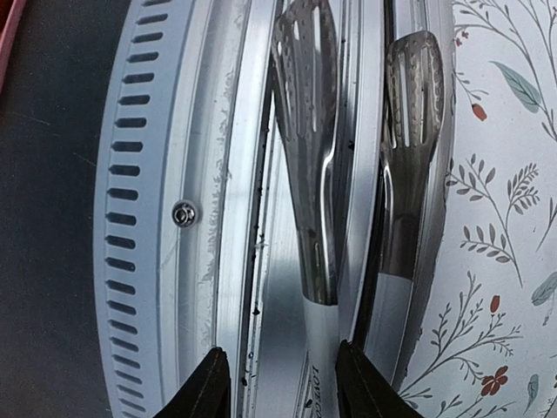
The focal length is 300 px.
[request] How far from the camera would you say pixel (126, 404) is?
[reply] 13.1 cm.
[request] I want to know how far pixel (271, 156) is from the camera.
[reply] 11.6 cm.
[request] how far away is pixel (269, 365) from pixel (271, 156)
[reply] 9.1 cm.
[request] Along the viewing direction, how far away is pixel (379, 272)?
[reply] 11.6 cm.
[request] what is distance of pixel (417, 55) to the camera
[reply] 10.8 cm.
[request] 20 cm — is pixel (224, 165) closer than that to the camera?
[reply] Yep.
